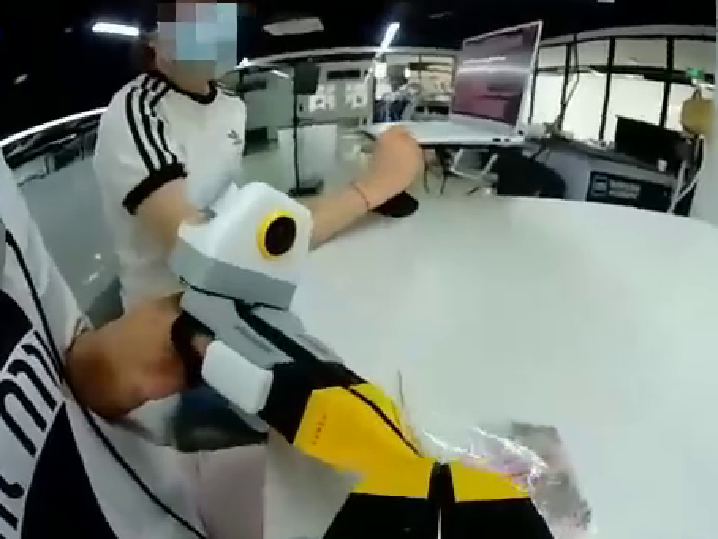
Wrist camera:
* **closer to viewer pixel column 517, row 495 vs pixel column 394, row 437:** pixel column 517, row 495
* **camera range to pixel column 497, row 492 (mm):** 71
* **depth of pixel column 620, row 297 (mm):** 300
* **less depth (pixel column 418, row 57 vs pixel column 220, row 163):** pixel column 220, row 163
* **pixel column 551, row 46 observed depth (mm):** 3799
* **d(pixel column 551, row 46, pixel column 517, row 495) (mm):** 5940
